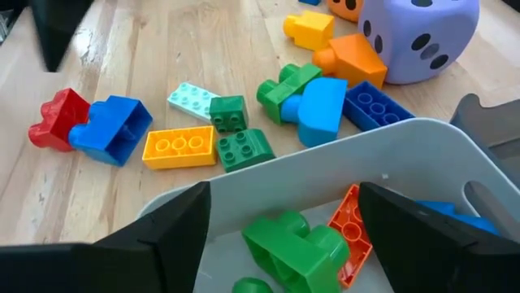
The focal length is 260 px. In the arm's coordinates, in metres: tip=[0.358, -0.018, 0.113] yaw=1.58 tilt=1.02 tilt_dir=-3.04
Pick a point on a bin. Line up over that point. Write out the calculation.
Bin: at (416, 155)
Spot straight below the gripper: (292, 239)
Gap right in the picture ≈ 0.086 m
Gap up in the picture ≈ 0.051 m
Picture right, in the arm's axes = (cos(yaw), sin(yaw)) = (cos(1.58), sin(1.58)) = (-0.009, 1.000)
Picture up, in the arm's axes = (-sin(yaw), cos(yaw)) = (-1.000, -0.009)
Move = gap right × picture right + gap up × picture up = 0.086 × (-0.009, 1.000) + 0.051 × (-1.000, -0.009) = (-0.052, 0.086) m
New position = tip + move = (0.358, -0.018) + (-0.052, 0.086) = (0.306, 0.068) m
Length of the move = √((-0.052)² + 0.086²) = 0.100 m
Lined up before moving (within 0.02 m)? 0.100 ≥ 0.02, so no
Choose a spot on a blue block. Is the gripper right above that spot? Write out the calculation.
Blue block: at (107, 137)
Spot straight below the gripper: (292, 239)
Gap right in the picture ≈ -0.164 m
Gap up in the picture ≈ 0.104 m
Picture right, in the arm's axes = (cos(yaw), sin(yaw)) = (cos(1.58), sin(1.58)) = (-0.009, 1.000)
Picture up, in the arm's axes = (-sin(yaw), cos(yaw)) = (-1.000, -0.009)
Move = gap right × picture right + gap up × picture up = -0.164 × (-0.009, 1.000) + 0.104 × (-1.000, -0.009) = (-0.103, -0.165) m
New position = tip + move = (0.358, -0.018) + (-0.103, -0.165) = (0.255, -0.183) m
Length of the move = √((-0.103)² + (-0.165)²) = 0.195 m
Lined up (within 0.02 m)? 0.195 ≥ 0.02, so no
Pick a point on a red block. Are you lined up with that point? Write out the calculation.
Red block: at (63, 111)
Spot straight below the gripper: (292, 239)
Gap right in the picture ≈ -0.231 m
Gap up in the picture ≈ 0.145 m
Picture right, in the arm's axes = (cos(yaw), sin(yaw)) = (cos(1.58), sin(1.58)) = (-0.009, 1.000)
Picture up, in the arm's axes = (-sin(yaw), cos(yaw)) = (-1.000, -0.009)
Move = gap right × picture right + gap up × picture up = -0.231 × (-0.009, 1.000) + 0.145 × (-1.000, -0.009) = (-0.143, -0.232) m
New position = tip + move = (0.358, -0.018) + (-0.143, -0.232) = (0.215, -0.250) m
Length of the move = √((-0.143)² + (-0.232)²) = 0.273 m
Lined up (within 0.02 m)? 0.273 ≥ 0.02, so no
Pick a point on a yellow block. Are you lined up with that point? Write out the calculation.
Yellow block: at (177, 147)
Spot straight below the gripper: (292, 239)
Gap right in the picture ≈ -0.102 m
Gap up in the picture ≈ 0.099 m
Picture right, in the arm's axes = (cos(yaw), sin(yaw)) = (cos(1.58), sin(1.58)) = (-0.009, 1.000)
Picture up, in the arm's axes = (-sin(yaw), cos(yaw)) = (-1.000, -0.009)
Move = gap right × picture right + gap up × picture up = -0.102 × (-0.009, 1.000) + 0.099 × (-1.000, -0.009) = (-0.098, -0.103) m
New position = tip + move = (0.358, -0.018) + (-0.098, -0.103) = (0.260, -0.121) m
Length of the move = √((-0.098)² + (-0.103)²) = 0.142 m
Lined up (within 0.02 m)? 0.142 ≥ 0.02, so no
